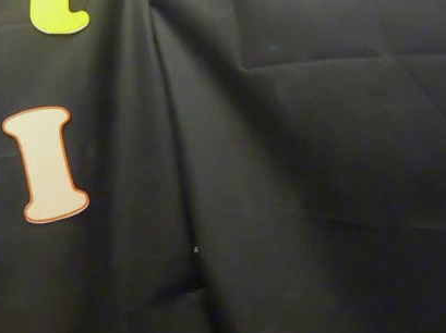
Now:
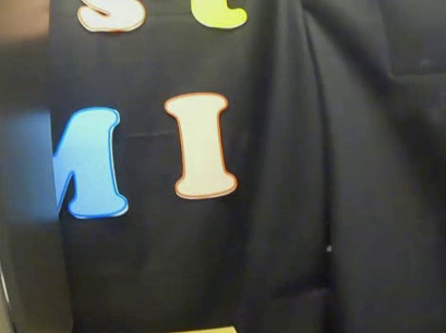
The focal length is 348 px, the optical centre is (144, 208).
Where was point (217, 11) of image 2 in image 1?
[58, 16]
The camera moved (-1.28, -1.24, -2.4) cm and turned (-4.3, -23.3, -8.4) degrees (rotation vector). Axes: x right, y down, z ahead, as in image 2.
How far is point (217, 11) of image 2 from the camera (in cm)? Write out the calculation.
Same point in image 1: (58, 16)
Lens distortion: too large to triangulate
Estimated depth ≈ 77.5 cm
